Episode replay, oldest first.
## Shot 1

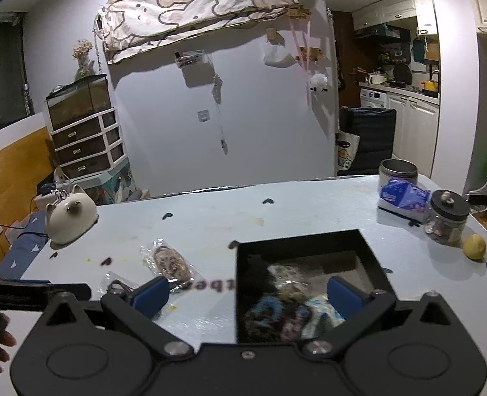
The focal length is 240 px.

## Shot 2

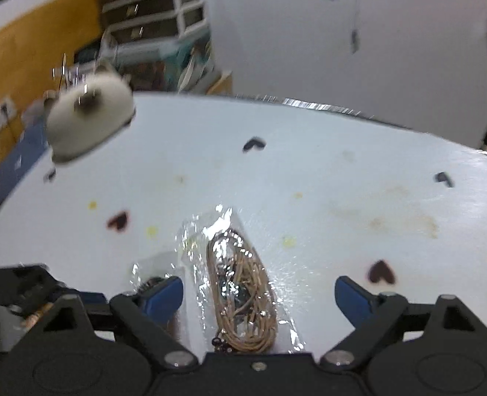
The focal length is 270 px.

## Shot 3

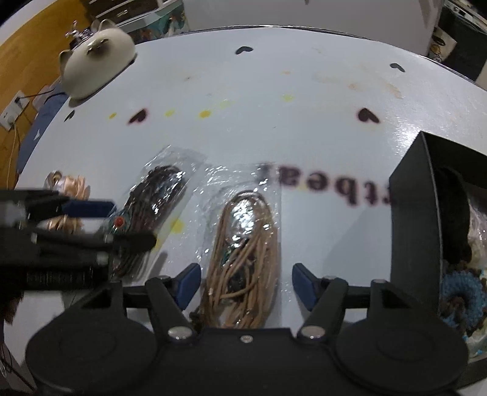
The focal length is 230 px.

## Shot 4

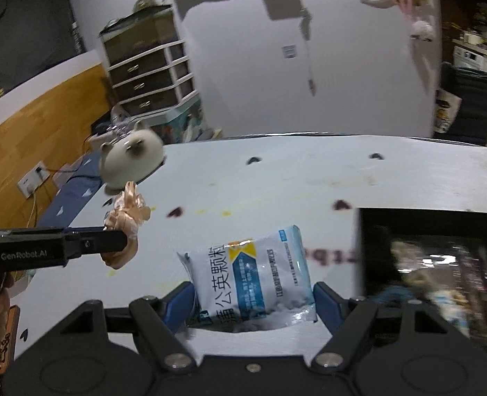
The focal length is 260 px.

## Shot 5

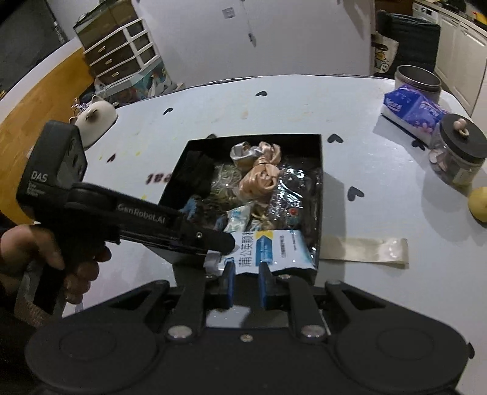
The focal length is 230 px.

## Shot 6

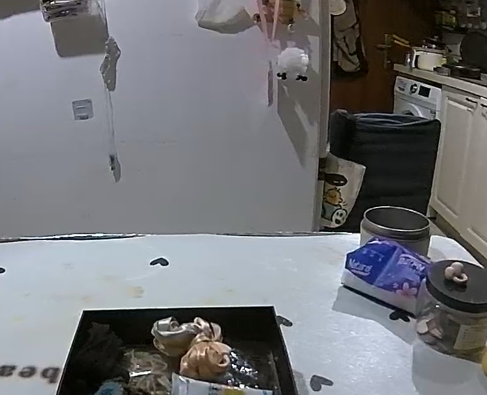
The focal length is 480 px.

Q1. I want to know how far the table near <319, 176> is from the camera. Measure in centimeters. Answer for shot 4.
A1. Roughly 46.1 centimetres.

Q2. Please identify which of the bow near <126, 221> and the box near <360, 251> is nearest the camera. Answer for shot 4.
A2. The bow.

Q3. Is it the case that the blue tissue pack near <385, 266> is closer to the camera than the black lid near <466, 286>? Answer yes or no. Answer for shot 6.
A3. No.

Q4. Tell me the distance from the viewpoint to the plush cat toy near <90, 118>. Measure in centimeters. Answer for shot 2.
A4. Roughly 38.5 centimetres.

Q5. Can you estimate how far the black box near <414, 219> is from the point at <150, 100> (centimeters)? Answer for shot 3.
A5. Roughly 34.4 centimetres.

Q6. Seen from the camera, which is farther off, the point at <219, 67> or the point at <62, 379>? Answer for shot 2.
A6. The point at <219, 67>.

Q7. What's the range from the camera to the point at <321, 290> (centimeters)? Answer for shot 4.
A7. Roughly 11.6 centimetres.

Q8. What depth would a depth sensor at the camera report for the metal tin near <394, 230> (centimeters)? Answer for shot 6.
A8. Roughly 69.5 centimetres.

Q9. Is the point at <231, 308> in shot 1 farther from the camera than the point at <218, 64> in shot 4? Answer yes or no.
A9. No.

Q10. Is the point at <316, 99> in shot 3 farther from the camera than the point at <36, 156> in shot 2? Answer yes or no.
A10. No.

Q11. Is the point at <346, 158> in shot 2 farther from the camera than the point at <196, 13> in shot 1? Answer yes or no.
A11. No.

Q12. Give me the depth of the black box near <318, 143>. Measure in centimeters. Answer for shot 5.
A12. Roughly 27.8 centimetres.

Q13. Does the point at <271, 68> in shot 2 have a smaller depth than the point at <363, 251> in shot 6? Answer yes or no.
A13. No.

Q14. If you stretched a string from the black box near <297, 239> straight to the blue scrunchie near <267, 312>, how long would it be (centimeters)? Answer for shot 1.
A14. Roughly 13.4 centimetres.

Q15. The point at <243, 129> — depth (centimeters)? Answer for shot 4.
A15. Roughly 129.6 centimetres.

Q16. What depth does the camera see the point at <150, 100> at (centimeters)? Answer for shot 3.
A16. Roughly 27.8 centimetres.

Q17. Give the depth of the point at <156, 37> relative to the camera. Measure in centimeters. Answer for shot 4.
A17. Roughly 88.6 centimetres.

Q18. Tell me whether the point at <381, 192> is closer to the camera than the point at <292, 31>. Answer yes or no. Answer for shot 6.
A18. No.

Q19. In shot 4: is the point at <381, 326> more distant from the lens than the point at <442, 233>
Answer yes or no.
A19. No.

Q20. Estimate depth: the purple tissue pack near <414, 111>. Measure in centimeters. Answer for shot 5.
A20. Roughly 28.5 centimetres.

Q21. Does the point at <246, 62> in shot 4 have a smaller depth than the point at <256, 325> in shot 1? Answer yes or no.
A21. No.

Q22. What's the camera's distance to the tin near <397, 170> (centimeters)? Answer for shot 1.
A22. Roughly 57.2 centimetres.

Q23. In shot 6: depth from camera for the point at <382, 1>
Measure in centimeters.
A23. Roughly 323.9 centimetres.

